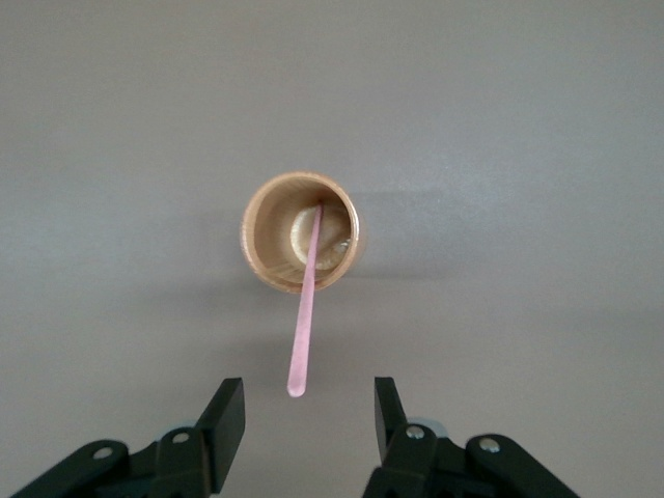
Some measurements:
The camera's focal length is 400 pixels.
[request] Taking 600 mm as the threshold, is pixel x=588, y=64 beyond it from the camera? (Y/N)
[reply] N.
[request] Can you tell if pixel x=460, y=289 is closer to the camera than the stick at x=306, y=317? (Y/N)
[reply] N.
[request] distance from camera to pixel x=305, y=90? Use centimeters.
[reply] 39.2 cm.
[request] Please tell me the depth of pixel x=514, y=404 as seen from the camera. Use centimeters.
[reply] 37.9 cm.
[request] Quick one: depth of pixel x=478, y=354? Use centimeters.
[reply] 38.1 cm.
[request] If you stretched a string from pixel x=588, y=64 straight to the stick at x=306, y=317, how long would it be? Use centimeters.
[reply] 34.5 cm.
